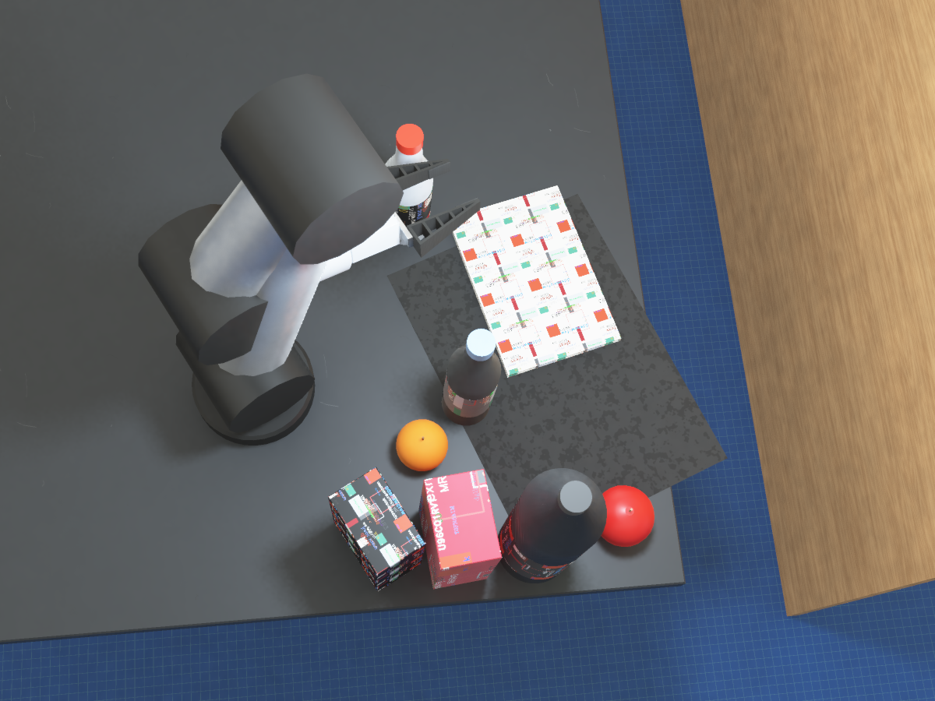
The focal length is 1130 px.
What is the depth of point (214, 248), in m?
1.03
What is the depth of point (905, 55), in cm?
146.4
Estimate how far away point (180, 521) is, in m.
1.32
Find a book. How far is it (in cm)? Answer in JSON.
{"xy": [534, 281], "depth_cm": 143.9}
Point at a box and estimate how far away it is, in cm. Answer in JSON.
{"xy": [377, 529], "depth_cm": 117.7}
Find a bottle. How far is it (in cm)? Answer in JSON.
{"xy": [552, 525], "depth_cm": 108.4}
